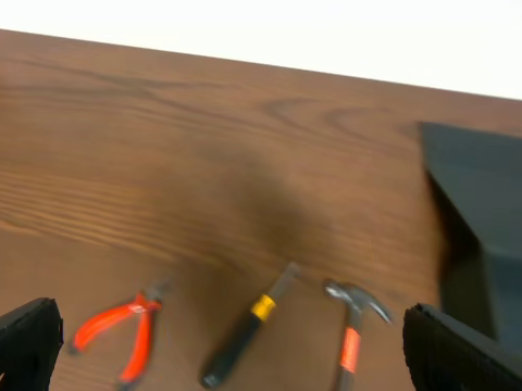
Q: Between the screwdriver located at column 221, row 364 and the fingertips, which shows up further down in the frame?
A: the screwdriver located at column 221, row 364
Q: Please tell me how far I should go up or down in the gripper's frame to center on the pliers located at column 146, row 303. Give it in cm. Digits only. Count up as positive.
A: -18
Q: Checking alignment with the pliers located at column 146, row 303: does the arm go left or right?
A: left
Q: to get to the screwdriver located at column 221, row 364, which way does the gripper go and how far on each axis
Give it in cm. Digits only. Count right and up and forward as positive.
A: -1, -20, 15
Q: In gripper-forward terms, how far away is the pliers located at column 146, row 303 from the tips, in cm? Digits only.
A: 20
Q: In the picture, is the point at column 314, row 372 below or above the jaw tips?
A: below
